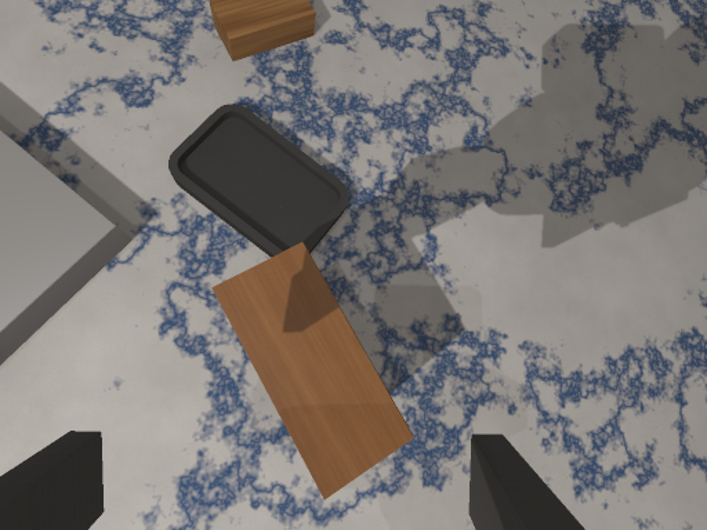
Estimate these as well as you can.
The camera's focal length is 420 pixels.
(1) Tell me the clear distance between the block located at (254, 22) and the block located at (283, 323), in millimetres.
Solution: 180 millimetres
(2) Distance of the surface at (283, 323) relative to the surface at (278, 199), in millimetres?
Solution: 135 millimetres
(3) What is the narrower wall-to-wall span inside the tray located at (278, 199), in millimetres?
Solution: 62 millimetres
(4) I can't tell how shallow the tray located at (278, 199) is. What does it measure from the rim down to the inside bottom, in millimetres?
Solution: 8 millimetres
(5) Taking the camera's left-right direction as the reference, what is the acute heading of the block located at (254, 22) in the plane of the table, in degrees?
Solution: 28°
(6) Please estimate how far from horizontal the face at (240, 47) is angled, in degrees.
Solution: 90°
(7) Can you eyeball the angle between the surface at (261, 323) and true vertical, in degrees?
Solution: 90°
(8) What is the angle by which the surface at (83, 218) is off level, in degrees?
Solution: 0°
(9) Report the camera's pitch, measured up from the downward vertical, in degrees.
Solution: 16°
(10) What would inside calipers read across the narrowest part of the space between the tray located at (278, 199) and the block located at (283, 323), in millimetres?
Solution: 11 millimetres
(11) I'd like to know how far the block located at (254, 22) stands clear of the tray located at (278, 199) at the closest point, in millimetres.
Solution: 46 millimetres
